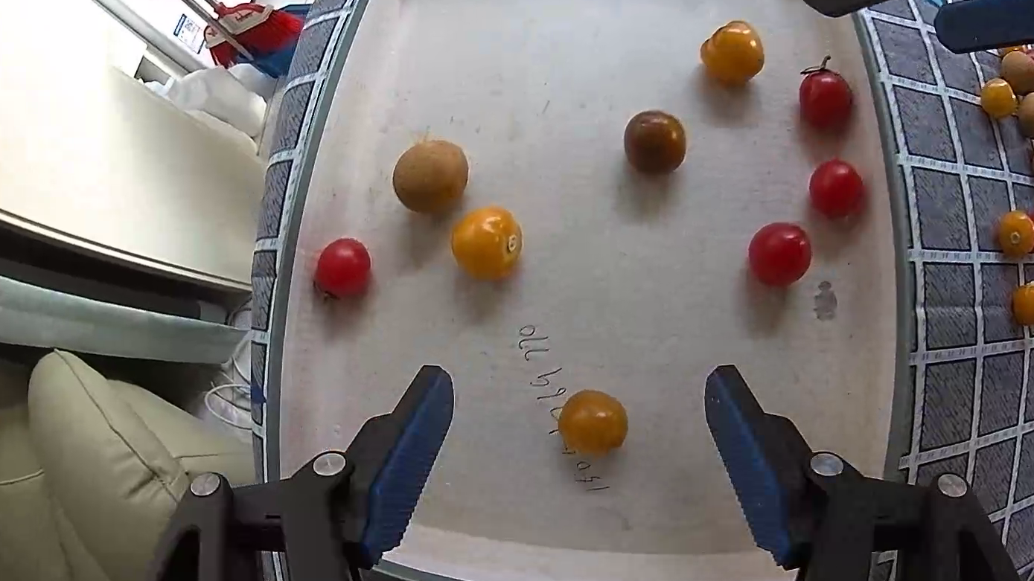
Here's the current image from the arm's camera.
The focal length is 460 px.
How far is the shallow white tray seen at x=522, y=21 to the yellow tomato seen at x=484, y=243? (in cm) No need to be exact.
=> 11 cm
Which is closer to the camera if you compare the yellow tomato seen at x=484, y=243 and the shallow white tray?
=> the yellow tomato
